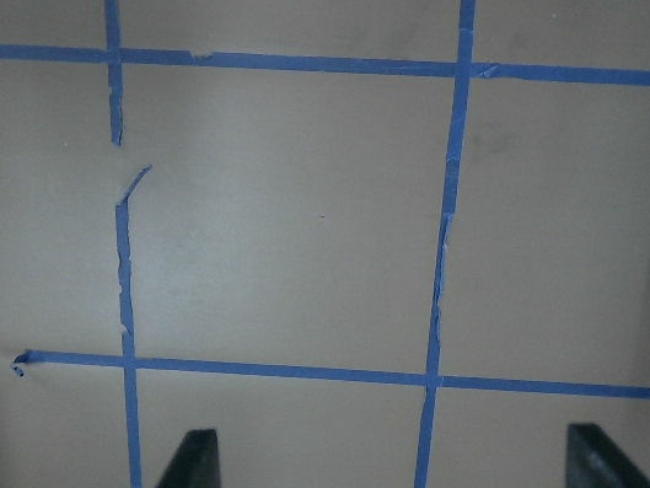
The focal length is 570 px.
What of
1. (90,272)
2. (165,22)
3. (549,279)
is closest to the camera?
(165,22)

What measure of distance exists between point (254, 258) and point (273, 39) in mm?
162

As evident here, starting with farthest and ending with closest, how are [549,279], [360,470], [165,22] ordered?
[360,470], [549,279], [165,22]

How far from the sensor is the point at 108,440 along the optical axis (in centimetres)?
50.1

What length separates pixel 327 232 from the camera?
1.417ft

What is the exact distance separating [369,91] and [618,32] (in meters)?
0.174

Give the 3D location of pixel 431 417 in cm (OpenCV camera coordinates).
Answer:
(8.8, 14.3, 47.0)

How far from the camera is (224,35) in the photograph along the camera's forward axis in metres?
0.397

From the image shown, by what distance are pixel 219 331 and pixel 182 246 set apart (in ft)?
0.246

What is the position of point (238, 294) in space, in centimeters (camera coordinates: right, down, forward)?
(-6.7, 4.0, 45.2)

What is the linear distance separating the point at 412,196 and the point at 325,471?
25.1 centimetres

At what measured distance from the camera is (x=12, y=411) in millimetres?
500

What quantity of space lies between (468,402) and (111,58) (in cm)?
38.0

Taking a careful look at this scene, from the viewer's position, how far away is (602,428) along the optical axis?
1.508 ft

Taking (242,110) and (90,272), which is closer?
(242,110)

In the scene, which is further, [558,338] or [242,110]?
[558,338]

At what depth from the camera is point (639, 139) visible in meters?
0.392

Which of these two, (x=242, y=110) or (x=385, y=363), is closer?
(x=242, y=110)

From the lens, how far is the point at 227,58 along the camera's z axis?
1.315 feet

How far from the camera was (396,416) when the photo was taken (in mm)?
472

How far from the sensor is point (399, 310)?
0.445m

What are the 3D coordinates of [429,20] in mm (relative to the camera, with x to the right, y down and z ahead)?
(71, -153, 382)

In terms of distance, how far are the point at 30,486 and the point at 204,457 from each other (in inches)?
19.04
